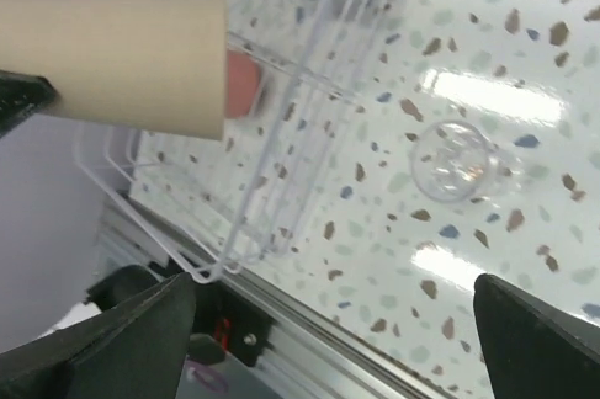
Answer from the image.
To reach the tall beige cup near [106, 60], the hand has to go left.
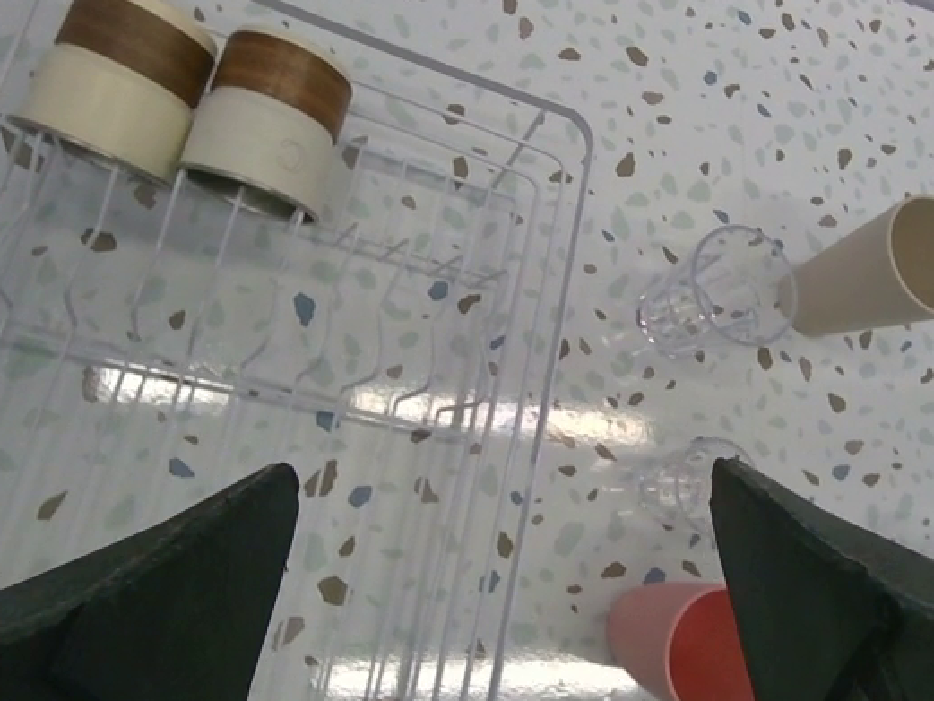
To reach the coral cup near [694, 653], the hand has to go right.
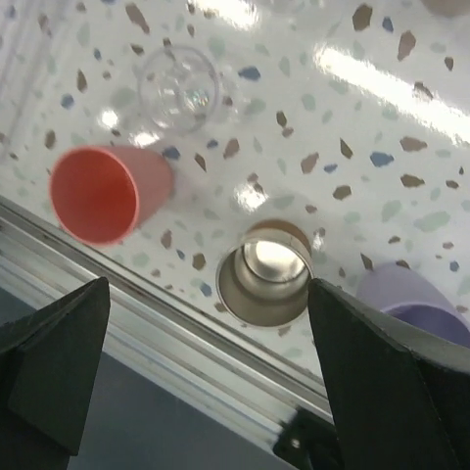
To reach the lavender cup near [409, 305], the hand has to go right.
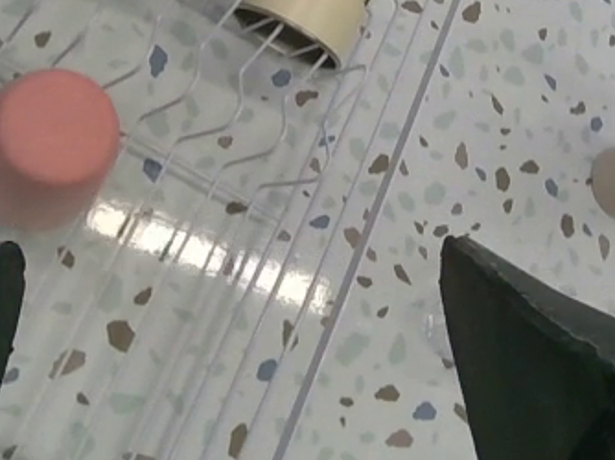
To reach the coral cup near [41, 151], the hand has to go left.
